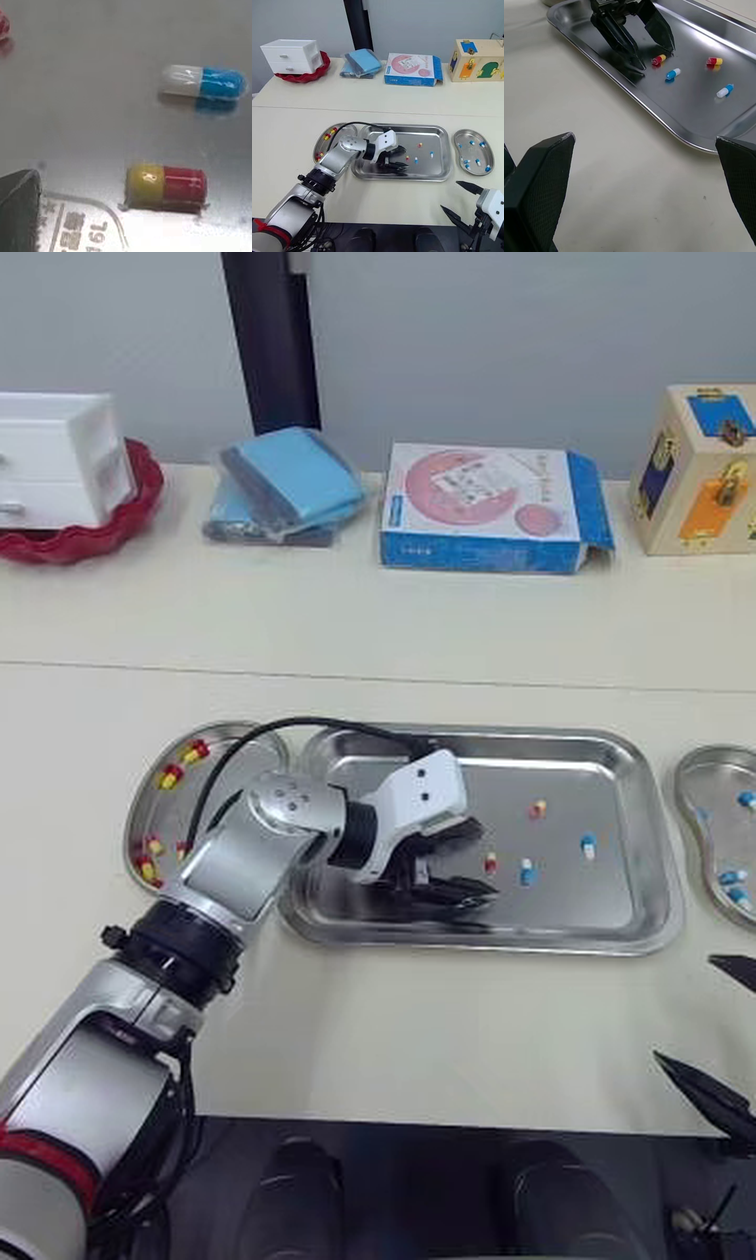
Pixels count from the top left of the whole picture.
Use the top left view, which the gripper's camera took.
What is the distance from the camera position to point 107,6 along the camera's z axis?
135 mm

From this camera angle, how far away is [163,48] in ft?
0.415

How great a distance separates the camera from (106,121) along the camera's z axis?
113mm

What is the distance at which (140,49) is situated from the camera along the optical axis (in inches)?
4.96

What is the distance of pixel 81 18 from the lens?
13.1 cm

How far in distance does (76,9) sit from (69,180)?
0.175ft

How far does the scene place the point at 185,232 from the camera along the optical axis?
99mm

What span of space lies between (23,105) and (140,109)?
2.8 centimetres

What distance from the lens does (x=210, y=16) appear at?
0.134 m

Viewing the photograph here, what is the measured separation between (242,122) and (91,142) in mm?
37

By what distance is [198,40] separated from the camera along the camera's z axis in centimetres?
12.8

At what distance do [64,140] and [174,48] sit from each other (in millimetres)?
40

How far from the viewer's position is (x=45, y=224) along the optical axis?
98 millimetres

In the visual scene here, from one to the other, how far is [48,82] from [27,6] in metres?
0.028

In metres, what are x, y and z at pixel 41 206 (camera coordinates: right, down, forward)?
(-0.018, 0.017, 0.100)

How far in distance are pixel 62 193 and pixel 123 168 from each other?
0.048 ft

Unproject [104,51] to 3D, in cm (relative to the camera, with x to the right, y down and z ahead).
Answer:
(-0.6, -2.0, 12.5)

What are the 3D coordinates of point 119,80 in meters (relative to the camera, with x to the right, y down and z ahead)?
(-0.001, -0.012, 0.120)
